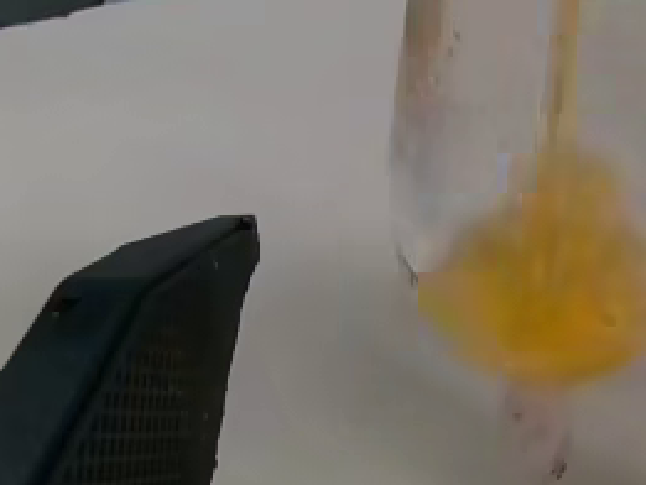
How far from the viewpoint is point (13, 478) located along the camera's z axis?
0.065 meters

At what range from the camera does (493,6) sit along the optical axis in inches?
6.51

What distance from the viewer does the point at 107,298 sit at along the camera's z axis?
0.078m

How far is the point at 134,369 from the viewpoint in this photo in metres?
0.075

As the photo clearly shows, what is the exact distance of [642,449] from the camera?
31.2 cm

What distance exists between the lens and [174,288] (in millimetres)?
83

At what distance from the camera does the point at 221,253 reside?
0.311 feet

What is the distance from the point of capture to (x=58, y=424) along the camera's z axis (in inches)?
2.65
